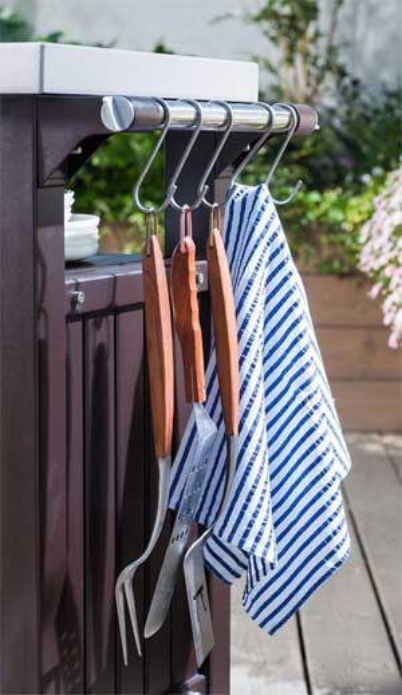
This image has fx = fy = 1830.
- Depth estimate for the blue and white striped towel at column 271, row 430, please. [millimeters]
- That's 1759 millimeters.
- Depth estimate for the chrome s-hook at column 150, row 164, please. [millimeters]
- That's 1592 millimeters.
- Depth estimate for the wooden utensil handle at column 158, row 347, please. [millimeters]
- That's 1620 millimeters.
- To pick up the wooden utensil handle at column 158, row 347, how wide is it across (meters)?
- I'd estimate 0.022 meters.
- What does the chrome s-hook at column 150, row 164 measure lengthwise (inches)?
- Around 3.9 inches long.
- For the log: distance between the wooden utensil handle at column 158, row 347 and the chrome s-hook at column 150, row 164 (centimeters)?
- Approximately 16.2 centimeters.
